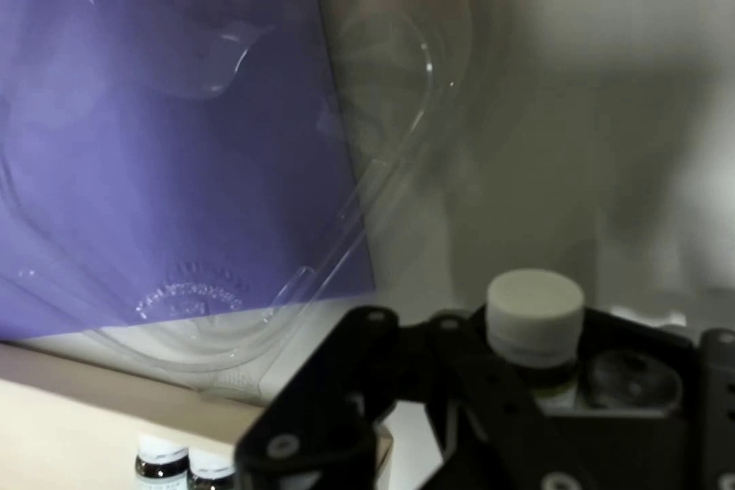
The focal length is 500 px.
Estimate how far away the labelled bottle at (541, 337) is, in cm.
12.6
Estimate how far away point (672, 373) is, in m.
0.10
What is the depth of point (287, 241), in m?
0.19
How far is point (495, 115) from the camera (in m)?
0.16
